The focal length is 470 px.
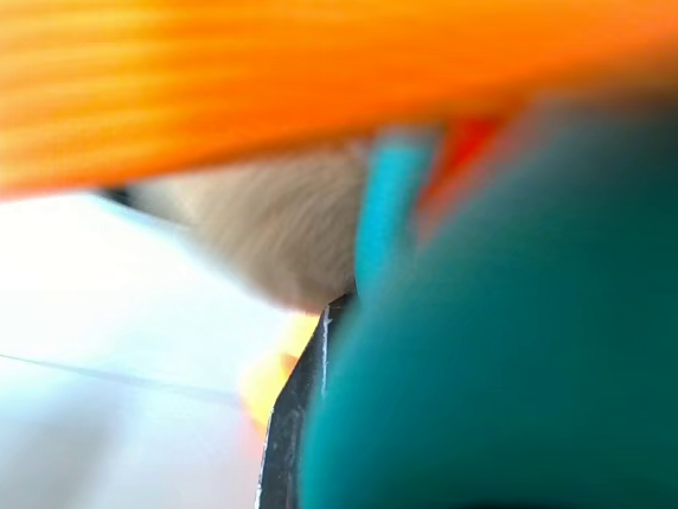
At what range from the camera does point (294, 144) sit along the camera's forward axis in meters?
0.06

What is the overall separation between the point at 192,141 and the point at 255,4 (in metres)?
0.03

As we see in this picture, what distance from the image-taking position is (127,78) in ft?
0.22

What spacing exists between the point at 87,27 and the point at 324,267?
5.2 centimetres

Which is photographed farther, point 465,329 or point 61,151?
point 61,151

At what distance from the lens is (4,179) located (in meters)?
0.09

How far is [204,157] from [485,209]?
0.05m

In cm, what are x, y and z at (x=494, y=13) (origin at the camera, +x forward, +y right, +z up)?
(5.8, 2.0, 3.0)

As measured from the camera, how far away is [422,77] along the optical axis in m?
0.06

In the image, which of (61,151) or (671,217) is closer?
(671,217)

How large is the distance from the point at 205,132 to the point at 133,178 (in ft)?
0.08

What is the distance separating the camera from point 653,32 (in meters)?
0.05

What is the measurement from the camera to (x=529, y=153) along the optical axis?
2.13 inches

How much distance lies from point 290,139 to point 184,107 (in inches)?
0.71

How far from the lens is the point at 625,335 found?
0.05 meters

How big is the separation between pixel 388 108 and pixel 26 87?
0.06 metres

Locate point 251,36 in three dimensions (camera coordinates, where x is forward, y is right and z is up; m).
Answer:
(0.054, -0.010, 0.025)

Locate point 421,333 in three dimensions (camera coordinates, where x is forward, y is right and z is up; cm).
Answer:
(5.8, 1.0, -1.0)

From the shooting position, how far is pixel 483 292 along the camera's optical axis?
5.5cm

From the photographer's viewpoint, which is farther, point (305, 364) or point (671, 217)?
point (305, 364)

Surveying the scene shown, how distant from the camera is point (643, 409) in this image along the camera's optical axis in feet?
0.16
